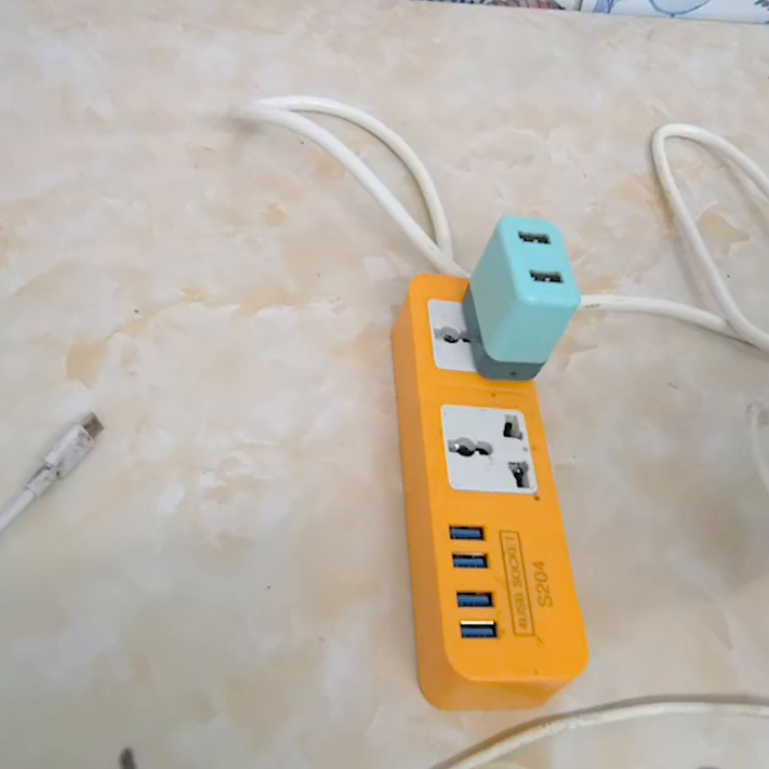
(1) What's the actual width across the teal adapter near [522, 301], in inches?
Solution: 1.7 in.
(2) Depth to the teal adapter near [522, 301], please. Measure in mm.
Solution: 254 mm.
